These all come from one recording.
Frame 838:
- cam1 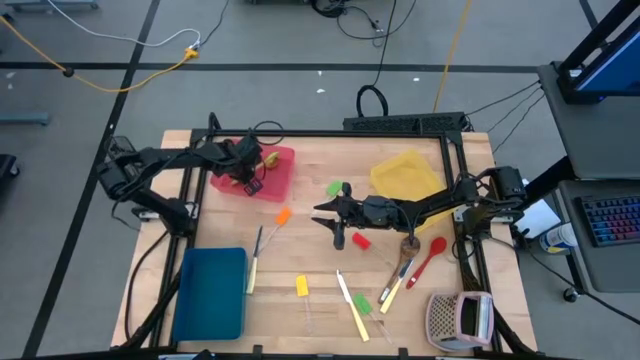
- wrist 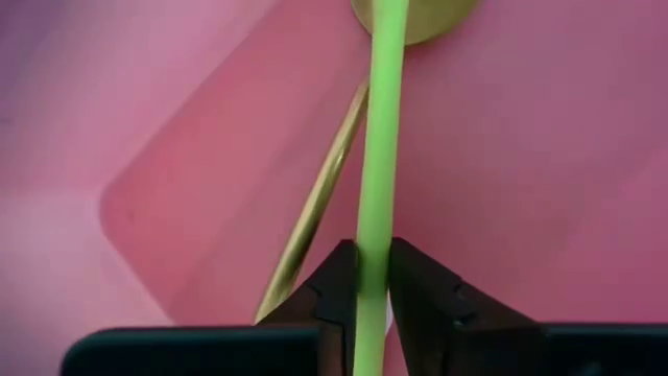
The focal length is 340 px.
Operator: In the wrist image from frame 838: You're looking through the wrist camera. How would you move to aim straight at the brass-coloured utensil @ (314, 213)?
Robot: left 1.8 cm, up 0.6 cm
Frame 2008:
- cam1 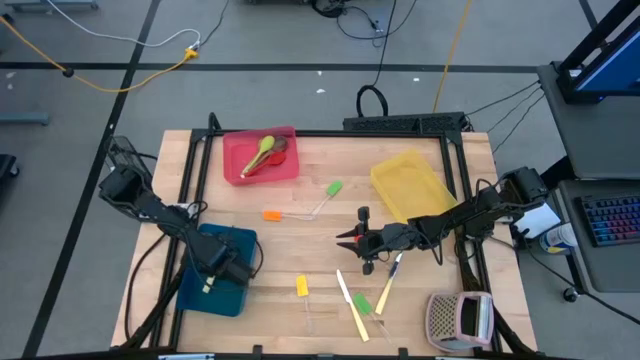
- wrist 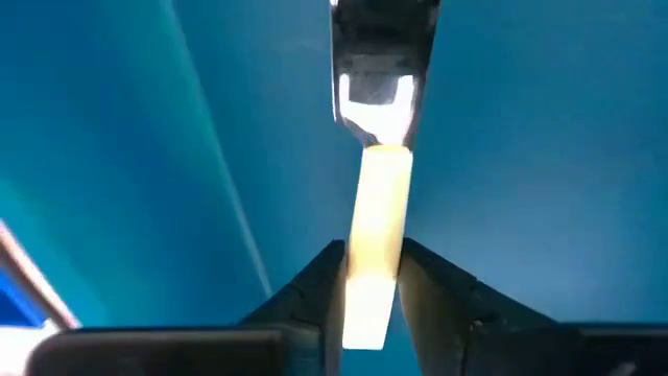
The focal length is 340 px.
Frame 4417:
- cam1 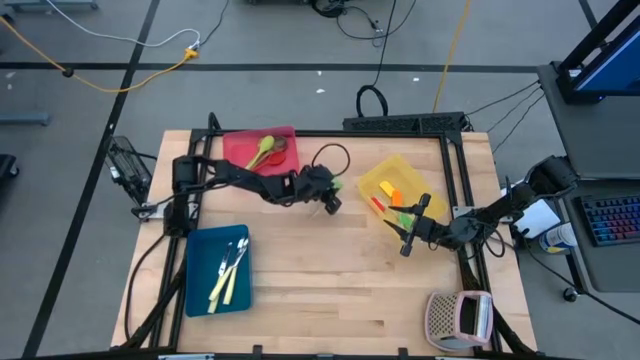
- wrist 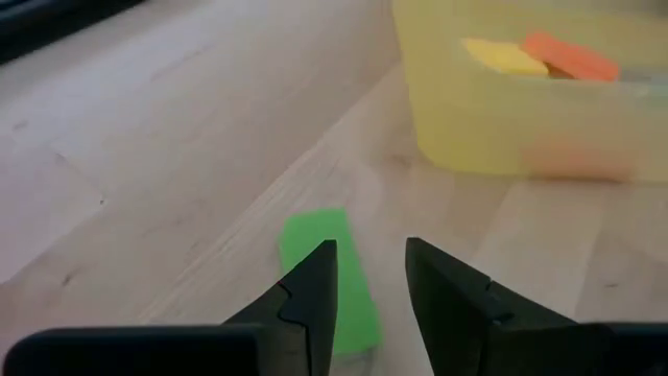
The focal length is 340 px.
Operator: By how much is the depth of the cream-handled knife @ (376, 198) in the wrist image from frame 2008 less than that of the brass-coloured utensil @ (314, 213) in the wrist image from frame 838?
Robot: 2.8 cm
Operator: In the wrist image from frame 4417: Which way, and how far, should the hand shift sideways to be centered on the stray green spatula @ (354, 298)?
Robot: left 0.3 cm
